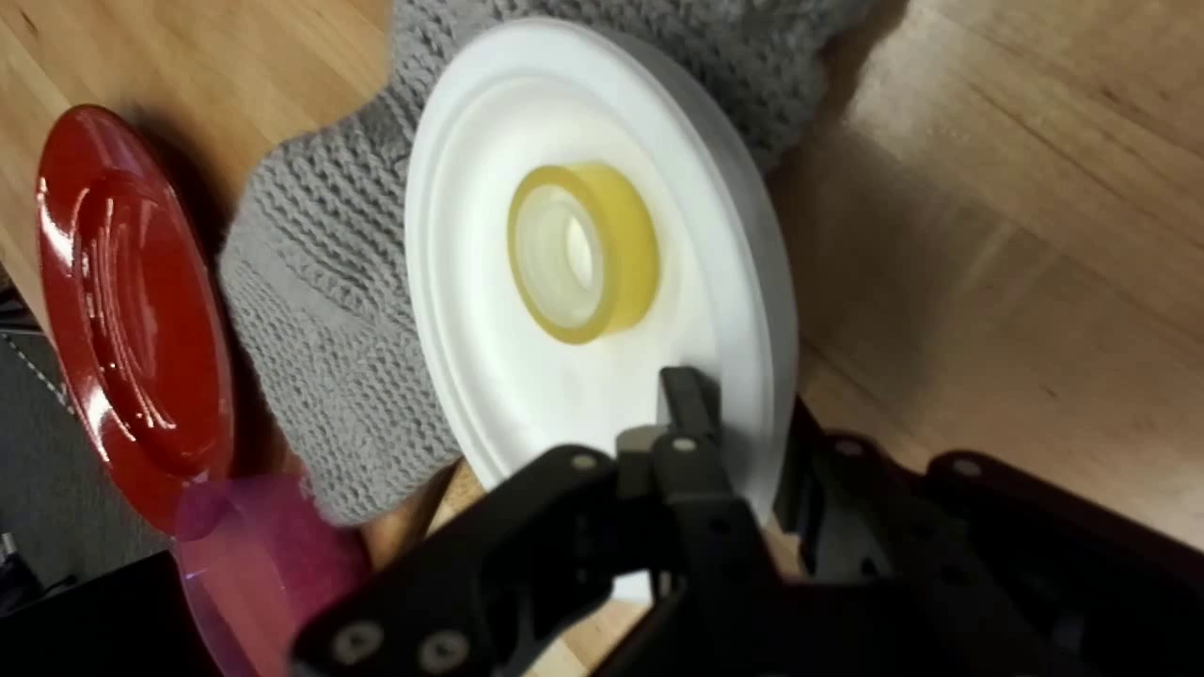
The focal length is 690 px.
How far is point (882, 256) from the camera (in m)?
0.169
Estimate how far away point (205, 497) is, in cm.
34.7
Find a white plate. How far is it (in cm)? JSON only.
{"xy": [558, 95], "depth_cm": 15.6}
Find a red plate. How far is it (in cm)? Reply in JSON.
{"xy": [127, 280], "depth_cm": 44.4}
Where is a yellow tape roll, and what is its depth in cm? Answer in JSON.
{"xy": [583, 236], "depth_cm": 16.9}
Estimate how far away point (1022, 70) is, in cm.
14.4
